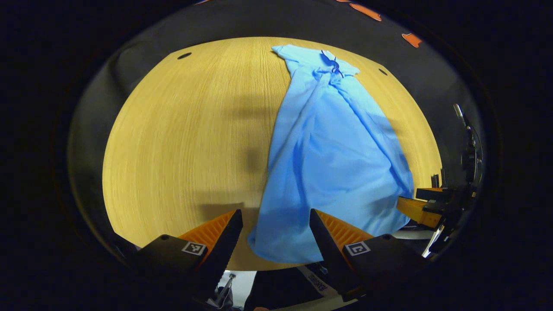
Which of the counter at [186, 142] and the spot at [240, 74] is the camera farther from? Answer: The spot at [240, 74].
